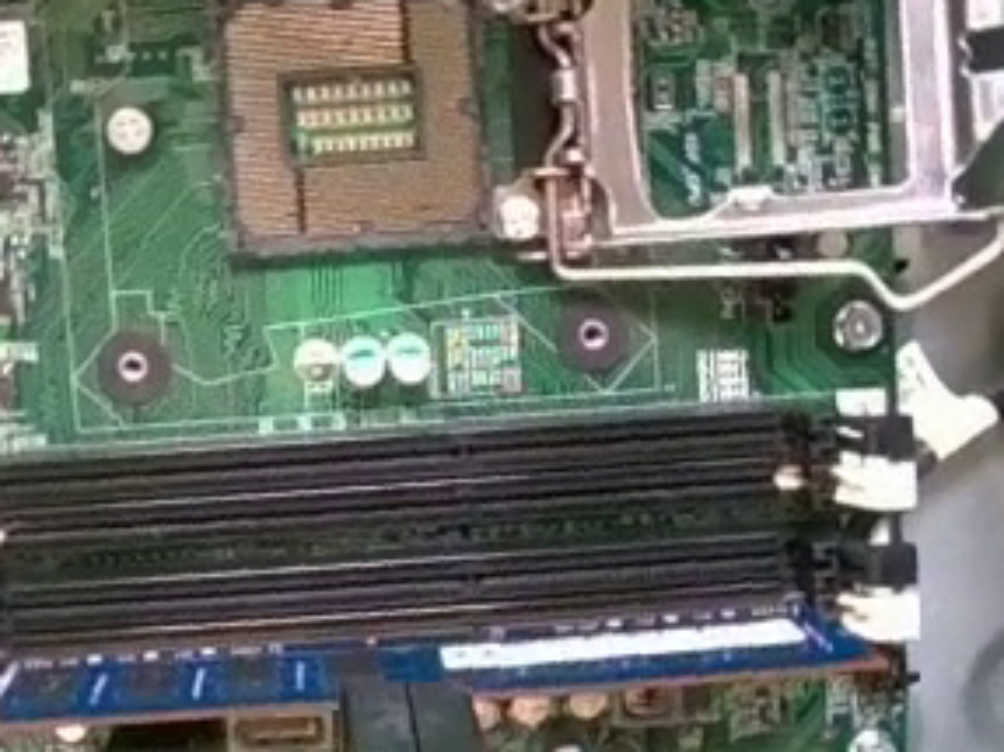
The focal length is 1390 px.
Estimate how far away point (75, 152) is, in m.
0.22
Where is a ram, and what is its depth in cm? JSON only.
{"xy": [585, 645], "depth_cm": 20.6}
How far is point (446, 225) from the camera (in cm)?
22.0
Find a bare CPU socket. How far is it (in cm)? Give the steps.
Position in the image: (355, 117)
Edge pixels: (230, 126), (474, 111)
Size in pixels = sqrt((474 - 230)^2 + (126 - 111)^2) = 244 px
Real size ≈ 3.9 cm
Distance from the camera = focal length * real size / size in pixels = 1390 * 3.9 / 244 = 22.2 cm
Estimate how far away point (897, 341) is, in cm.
23.3
